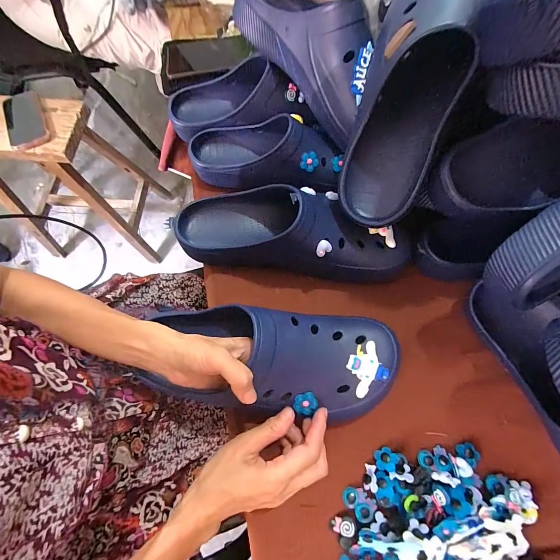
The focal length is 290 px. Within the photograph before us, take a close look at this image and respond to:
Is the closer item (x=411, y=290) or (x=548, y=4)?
(x=548, y=4)

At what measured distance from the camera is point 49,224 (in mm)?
1178

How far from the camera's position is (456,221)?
352 millimetres

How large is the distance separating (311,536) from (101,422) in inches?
10.57

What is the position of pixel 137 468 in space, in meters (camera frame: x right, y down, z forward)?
(-0.175, 0.230, 0.360)

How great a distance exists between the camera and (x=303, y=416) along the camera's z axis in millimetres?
309

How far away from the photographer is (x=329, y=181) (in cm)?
40.6

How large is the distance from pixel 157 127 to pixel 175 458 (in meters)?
1.600

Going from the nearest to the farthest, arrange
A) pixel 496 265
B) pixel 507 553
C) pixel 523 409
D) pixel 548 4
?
pixel 548 4, pixel 496 265, pixel 507 553, pixel 523 409

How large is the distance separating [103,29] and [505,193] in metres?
1.082

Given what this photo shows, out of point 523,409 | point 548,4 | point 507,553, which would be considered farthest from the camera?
point 523,409

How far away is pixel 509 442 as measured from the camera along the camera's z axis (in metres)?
0.355

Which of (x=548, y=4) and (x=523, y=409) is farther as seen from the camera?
(x=523, y=409)

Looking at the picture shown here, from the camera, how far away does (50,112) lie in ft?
2.413

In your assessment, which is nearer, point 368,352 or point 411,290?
point 368,352

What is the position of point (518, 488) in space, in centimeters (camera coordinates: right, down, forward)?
(26.7, 23.3, 32.9)

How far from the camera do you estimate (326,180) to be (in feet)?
1.331

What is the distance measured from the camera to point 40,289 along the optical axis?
31.9 cm

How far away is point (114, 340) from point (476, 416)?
432mm

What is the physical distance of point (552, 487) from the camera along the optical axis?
0.341 meters

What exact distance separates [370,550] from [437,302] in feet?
0.965

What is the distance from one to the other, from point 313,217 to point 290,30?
0.238m

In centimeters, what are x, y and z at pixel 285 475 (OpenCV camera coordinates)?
(0.5, 17.2, 25.9)
